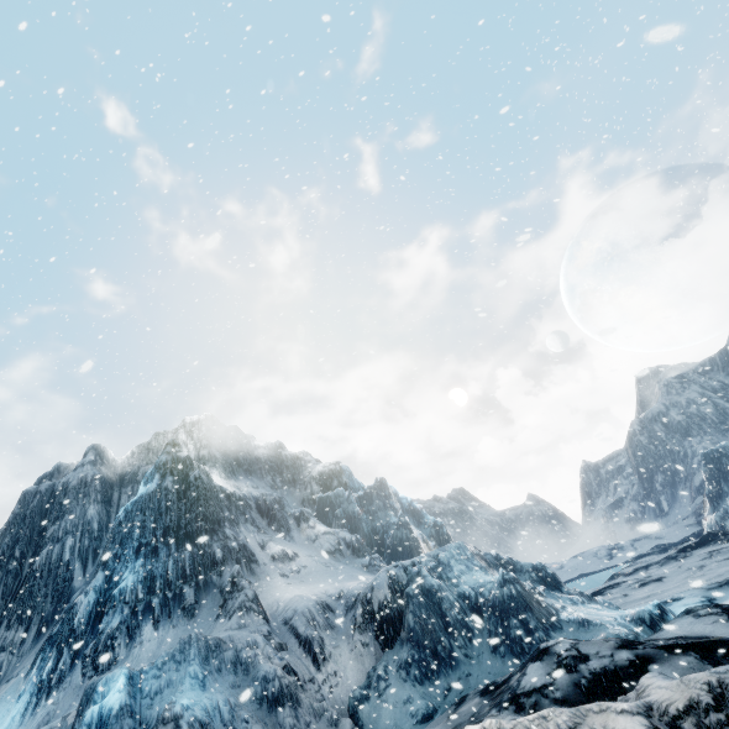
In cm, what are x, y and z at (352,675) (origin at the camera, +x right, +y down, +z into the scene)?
(-49, 1219, 1504)

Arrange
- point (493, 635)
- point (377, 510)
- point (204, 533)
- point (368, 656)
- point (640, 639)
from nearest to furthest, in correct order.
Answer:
point (640, 639) < point (493, 635) < point (368, 656) < point (204, 533) < point (377, 510)

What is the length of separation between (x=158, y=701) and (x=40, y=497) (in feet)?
102

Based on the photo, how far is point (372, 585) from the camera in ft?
58.2

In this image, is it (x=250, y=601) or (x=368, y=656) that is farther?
(x=250, y=601)

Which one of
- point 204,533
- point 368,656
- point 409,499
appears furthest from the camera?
point 409,499

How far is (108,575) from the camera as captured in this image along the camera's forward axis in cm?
2267

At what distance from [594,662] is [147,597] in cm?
2176

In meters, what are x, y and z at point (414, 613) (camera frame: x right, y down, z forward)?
(2.04, 10.40, 16.11)

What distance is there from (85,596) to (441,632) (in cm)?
2024

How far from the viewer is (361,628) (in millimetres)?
16667

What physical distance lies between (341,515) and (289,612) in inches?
649

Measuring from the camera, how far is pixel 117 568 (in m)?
22.8

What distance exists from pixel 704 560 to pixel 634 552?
3604cm

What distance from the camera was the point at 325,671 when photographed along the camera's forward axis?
1492 cm

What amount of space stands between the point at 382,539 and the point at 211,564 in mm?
15200

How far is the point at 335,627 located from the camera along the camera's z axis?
1765 cm

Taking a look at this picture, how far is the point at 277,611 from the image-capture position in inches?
779

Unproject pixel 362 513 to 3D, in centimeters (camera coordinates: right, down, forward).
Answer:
(-25, 1399, 3615)

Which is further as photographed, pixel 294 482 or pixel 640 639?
pixel 294 482

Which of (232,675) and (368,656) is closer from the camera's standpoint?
(232,675)

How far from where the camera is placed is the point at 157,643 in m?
19.1

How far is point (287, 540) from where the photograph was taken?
3091cm
